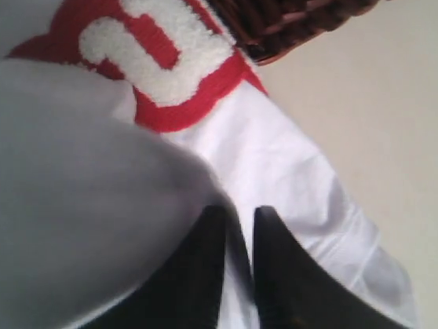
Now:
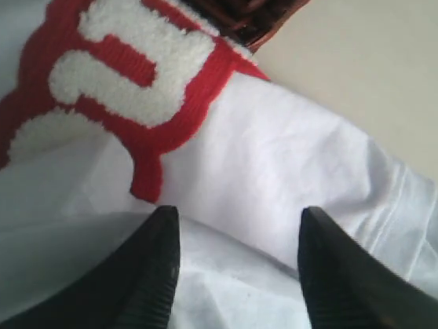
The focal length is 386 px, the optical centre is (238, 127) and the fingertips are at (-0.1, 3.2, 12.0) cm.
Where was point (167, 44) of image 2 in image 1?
[194, 38]
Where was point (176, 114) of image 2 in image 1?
[185, 101]
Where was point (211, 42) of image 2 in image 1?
[230, 49]
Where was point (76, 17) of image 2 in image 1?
out of view
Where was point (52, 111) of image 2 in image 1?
[76, 64]
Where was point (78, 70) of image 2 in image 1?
[109, 36]
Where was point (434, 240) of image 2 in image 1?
[367, 279]
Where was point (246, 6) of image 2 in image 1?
[264, 29]
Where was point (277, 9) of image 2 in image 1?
[288, 39]
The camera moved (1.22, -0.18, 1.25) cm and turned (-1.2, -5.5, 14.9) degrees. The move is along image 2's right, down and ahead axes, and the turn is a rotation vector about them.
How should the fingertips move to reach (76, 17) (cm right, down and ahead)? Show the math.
Match in image 1: out of view, so can't triangulate
Estimated depth ≈ 14.0 cm
Right of the camera = (x − centre x) × depth ÷ focal length = (76 − 238) × 14.0 ÷ 386 = -5.9 cm
Down from the camera = (y − centre y) × depth ÷ focal length = (17 − 127) × 14.0 ÷ 386 = -4.0 cm
Offset = (right, down, depth) − fingertips = (-5.9, -4.0, 14.0) − (-0.1, 3.2, 12.0) = (-5.8, -7.2, 2.0) cm
Between the fingers? no
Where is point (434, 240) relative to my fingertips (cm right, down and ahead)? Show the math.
Match in image 1: (367, 279)
Lens distortion: small
With the camera's turn undone = (367, 279) rotated by (1.2, 5.5, -14.9) degrees = (444, 232)
Parallax in x = 444 − 434 = 10 px
Pixels from centre = 444 − 238 = 206 px
Depth = (focal length × move right − pixels from centre × move ahead) ÷ parallax = (386 × 1.22 − 206 × 1.25) ÷ 10 = (470.92 − 257.5) ÷ 10 = 213.42 ÷ 10 = 21.3 cm
Right of the camera = (x − centre x) × depth ÷ focal length = (434 − 238) × 21.3 ÷ 386 = 10.8 cm
Down from the camera = (y − centre y) × depth ÷ focal length = (240 − 127) × 21.3 ÷ 386 = 6.2 cm
Offset = (right, down, depth) − fingertips = (10.8, 6.2, 21.3) − (-0.1, 3.2, 12.0) = (10.9, 3.0, 9.3) cm
Between the fingers? no
